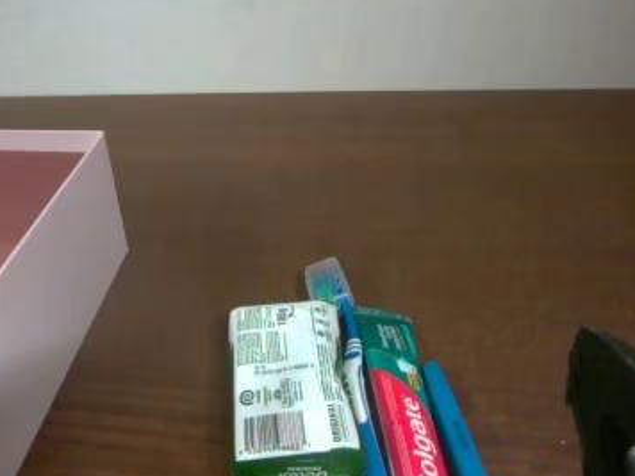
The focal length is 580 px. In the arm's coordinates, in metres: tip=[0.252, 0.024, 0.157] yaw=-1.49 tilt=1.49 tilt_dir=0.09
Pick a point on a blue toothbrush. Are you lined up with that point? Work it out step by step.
Blue toothbrush: at (327, 284)
Where the gripper would land if it went straight down: below the image
Gap right in the image ≈ 0.036 m
Gap up in the image ≈ 0.199 m
Image right, in the arm's axes = (cos(yaw), sin(yaw)) = (cos(-1.49), sin(-1.49)) = (0.081, -0.997)
Image up, in the arm's axes = (-sin(yaw), cos(yaw)) = (0.997, 0.081)
Move = gap right * image right + gap up * image up = 0.036 * (0.081, -0.997) + 0.199 * (0.997, 0.081) = (0.201, -0.020) m
Target = tip + move = (0.252, 0.024) + (0.201, -0.020) = (0.453, 0.004) m
Length of the move = sqrt(0.201^2 + (-0.020)^2) = 0.202 m
Lined up (within 0.02 m)? 0.202 >= 0.02, so no
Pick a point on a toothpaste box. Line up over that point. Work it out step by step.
Toothpaste box: at (402, 412)
Where the gripper would land if it went straight down: below the image
Gap right in the image ≈ 0.060 m
Gap up in the image ≈ 0.106 m
Image right, in the arm's axes = (cos(yaw), sin(yaw)) = (cos(-1.49), sin(-1.49)) = (0.081, -0.997)
Image up, in the arm's axes = (-sin(yaw), cos(yaw)) = (0.997, 0.081)
Move = gap right * image right + gap up * image up = 0.060 * (0.081, -0.997) + 0.106 * (0.997, 0.081) = (0.111, -0.051) m
Target = tip + move = (0.252, 0.024) + (0.111, -0.051) = (0.363, -0.027) m
Length of the move = sqrt(0.111^2 + (-0.051)^2) = 0.122 m
Already lined up (within 0.02 m)? 0.122 >= 0.02, so no
